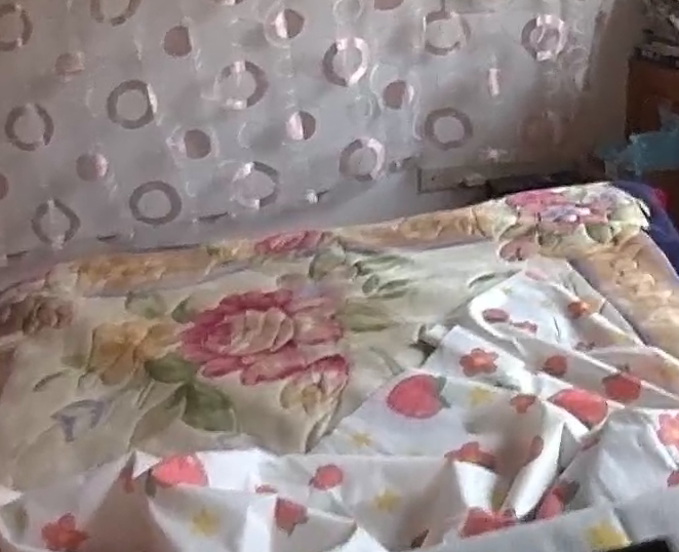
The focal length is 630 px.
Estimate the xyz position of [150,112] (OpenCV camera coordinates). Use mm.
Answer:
(-577, -509, 1811)

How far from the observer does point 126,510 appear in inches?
23.28

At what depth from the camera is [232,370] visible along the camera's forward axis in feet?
2.967

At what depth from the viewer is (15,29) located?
160.6cm

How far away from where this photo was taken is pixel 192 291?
1145mm

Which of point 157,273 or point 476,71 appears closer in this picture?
point 157,273

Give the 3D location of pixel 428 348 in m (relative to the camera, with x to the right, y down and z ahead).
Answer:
(0.127, 0.104, 0.898)

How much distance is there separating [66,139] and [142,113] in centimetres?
24.7

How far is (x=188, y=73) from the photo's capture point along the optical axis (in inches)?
70.18

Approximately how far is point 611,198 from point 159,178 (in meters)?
1.307

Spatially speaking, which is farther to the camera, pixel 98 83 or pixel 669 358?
pixel 98 83

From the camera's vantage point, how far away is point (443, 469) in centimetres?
62.7

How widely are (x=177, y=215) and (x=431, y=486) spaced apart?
1.534 metres

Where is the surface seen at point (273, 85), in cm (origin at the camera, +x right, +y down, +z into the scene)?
(-21.5, -57.7, 184.8)

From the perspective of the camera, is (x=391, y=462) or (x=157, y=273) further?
(x=157, y=273)

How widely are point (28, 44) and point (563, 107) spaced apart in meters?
1.683

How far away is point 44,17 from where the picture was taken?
1.614m

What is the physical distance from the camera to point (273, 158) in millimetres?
1945

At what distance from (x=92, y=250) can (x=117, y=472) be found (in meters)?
1.451

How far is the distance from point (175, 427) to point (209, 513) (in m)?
0.266

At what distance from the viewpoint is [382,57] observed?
186.3cm

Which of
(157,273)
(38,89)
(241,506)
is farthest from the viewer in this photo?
(38,89)

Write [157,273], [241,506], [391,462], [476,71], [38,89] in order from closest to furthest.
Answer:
[241,506] < [391,462] < [157,273] < [38,89] < [476,71]
